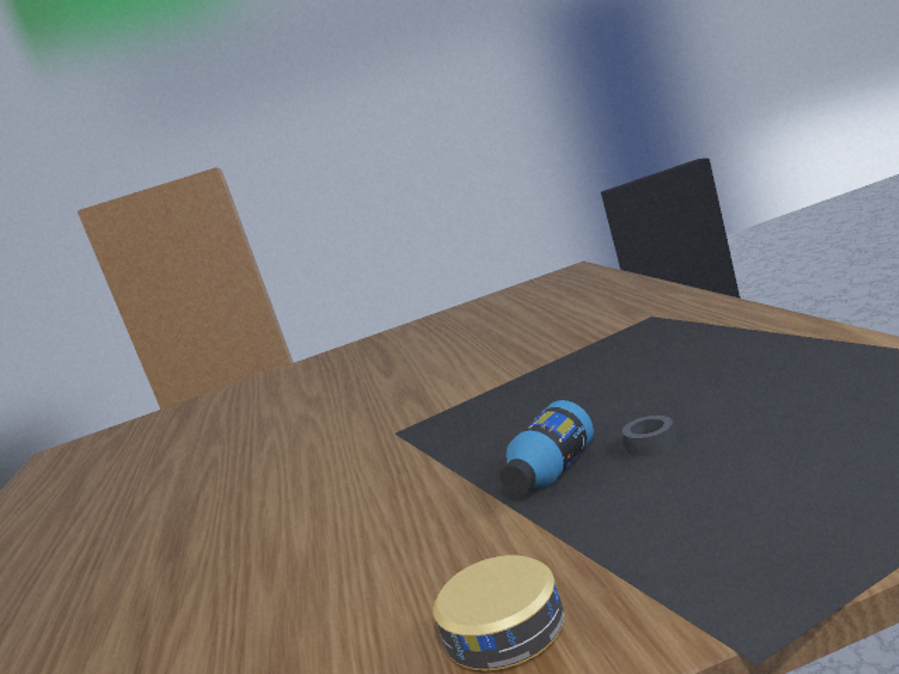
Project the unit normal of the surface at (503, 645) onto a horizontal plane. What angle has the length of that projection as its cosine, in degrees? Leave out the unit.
0
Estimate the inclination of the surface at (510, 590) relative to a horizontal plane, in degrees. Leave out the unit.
0
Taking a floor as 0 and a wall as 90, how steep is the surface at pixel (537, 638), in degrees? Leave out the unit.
90
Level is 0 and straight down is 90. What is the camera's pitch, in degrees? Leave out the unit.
14
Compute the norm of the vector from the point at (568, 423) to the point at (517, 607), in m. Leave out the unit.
0.26
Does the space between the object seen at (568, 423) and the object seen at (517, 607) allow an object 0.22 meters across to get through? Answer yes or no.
No
